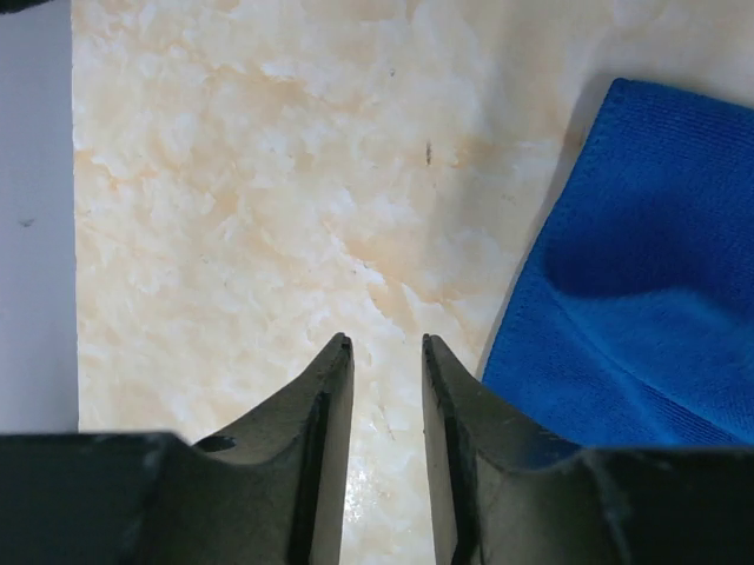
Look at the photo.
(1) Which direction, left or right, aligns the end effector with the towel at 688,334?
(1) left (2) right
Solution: 2
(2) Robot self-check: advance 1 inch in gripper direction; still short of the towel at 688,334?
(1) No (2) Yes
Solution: 1
